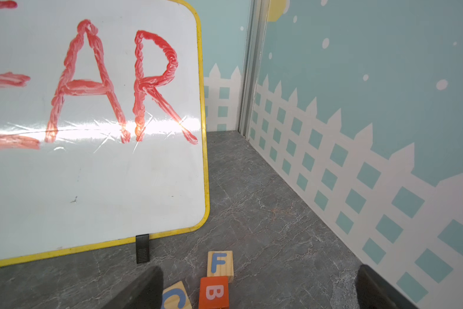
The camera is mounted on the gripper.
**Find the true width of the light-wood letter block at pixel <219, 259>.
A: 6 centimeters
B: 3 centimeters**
B: 3 centimeters

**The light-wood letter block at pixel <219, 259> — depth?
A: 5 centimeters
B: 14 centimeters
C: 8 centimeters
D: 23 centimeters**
D: 23 centimeters

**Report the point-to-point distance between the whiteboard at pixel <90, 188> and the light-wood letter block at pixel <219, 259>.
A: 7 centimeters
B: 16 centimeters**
B: 16 centimeters

